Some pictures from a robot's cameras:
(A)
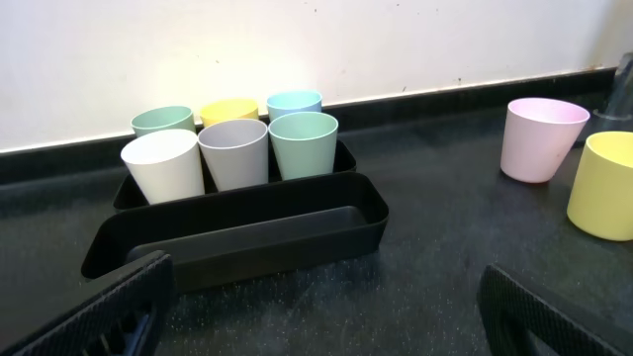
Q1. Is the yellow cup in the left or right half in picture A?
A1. Right

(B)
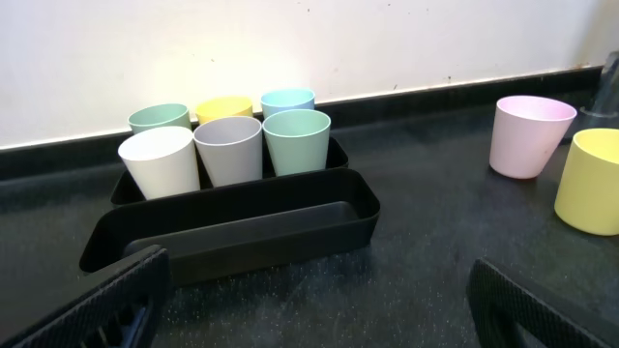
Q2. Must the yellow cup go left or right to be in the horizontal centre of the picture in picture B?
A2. Left

